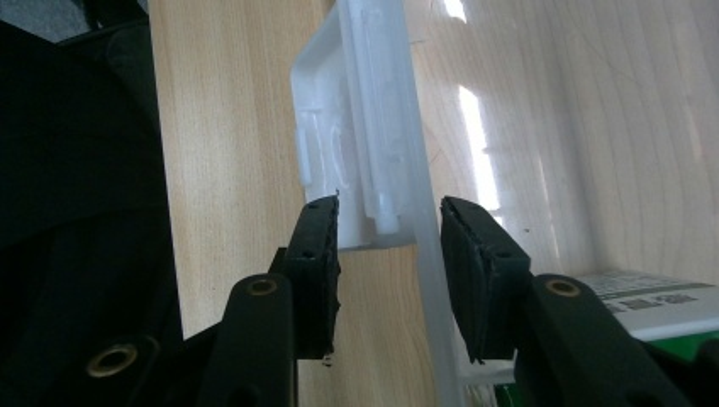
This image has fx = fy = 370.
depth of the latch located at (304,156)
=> about 12.6cm
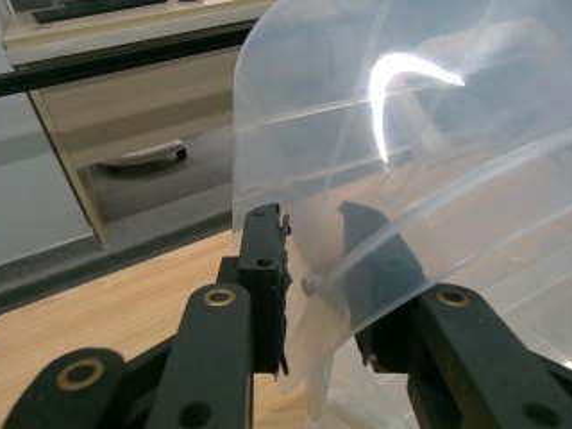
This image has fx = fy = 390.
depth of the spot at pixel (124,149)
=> about 130.9cm
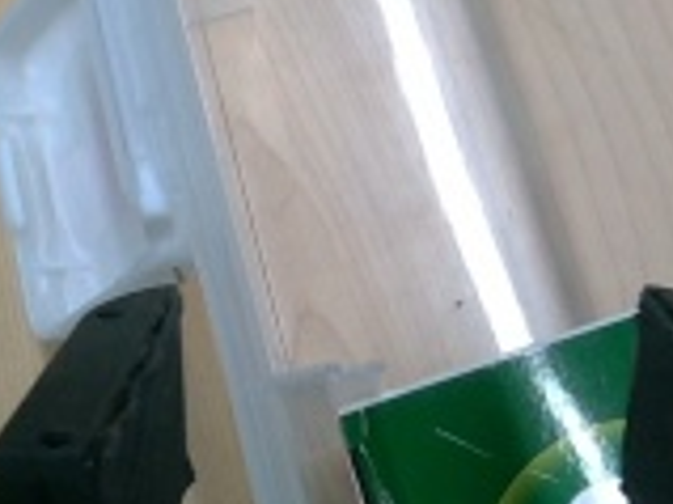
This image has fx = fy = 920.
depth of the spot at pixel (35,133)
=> about 19.5cm
